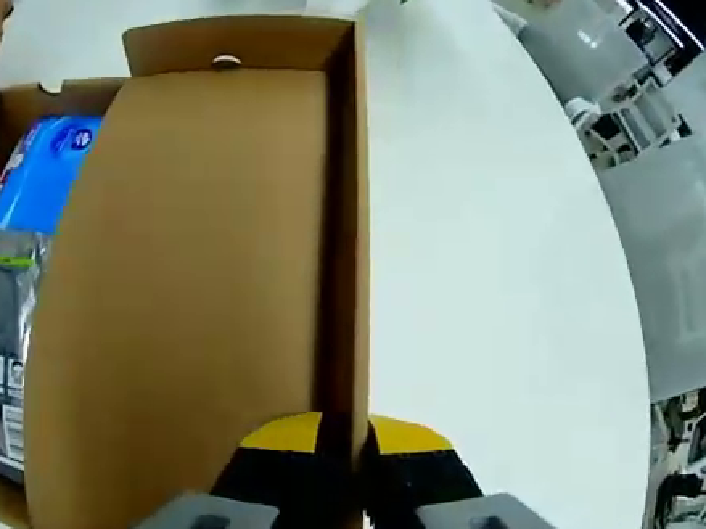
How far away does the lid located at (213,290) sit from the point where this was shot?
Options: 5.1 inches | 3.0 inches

5.1 inches

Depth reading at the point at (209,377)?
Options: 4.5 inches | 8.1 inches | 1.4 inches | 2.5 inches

4.5 inches

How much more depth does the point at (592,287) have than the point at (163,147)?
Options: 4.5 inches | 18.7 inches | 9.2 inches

9.2 inches

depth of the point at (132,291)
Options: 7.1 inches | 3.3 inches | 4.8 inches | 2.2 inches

4.8 inches

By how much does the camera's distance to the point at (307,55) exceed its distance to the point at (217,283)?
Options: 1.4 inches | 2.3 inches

2.3 inches

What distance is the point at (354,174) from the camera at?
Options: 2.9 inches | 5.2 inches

5.2 inches

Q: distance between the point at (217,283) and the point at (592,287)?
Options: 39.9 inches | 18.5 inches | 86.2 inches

18.5 inches

